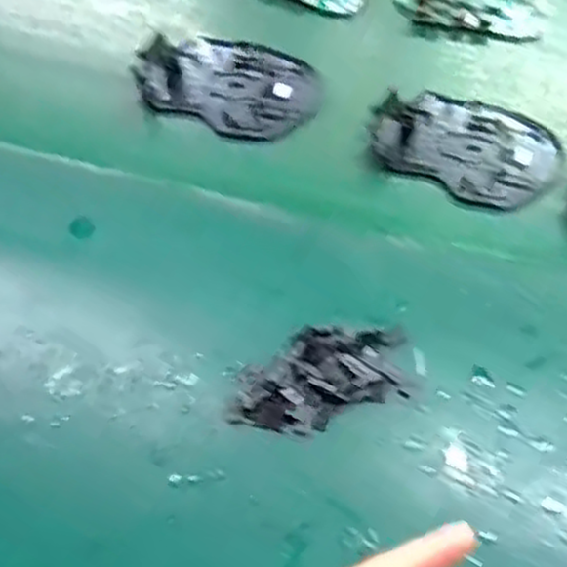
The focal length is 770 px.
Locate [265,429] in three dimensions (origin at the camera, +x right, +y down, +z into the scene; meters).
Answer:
(-0.009, 0.076, 0.392)

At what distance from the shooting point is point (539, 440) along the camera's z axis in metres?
0.382

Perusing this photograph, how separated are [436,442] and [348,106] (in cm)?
22.4

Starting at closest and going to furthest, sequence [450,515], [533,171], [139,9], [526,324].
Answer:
[450,515]
[526,324]
[533,171]
[139,9]

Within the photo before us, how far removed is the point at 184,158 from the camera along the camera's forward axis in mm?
490

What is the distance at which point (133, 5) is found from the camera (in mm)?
546

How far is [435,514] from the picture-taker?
0.366 meters

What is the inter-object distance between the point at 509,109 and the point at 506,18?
0.260 feet

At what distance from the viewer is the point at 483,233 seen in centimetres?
45.0

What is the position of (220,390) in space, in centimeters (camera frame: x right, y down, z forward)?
(-3.3, 5.7, 40.2)

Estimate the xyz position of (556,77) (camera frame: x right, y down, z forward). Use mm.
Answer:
(178, -133, 504)

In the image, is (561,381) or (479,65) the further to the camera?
(479,65)

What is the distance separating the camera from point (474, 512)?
0.364 meters

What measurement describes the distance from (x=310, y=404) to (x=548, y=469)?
0.124 m

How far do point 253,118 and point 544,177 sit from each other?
18.5 centimetres

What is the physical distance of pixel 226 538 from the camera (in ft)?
1.244

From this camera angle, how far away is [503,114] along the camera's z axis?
1.596 feet

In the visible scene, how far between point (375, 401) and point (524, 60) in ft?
0.859

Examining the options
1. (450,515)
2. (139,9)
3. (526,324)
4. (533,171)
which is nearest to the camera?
(450,515)

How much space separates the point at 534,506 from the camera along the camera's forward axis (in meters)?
0.361

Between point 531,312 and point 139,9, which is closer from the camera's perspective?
point 531,312

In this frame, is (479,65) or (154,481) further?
(479,65)

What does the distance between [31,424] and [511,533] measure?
0.248 metres
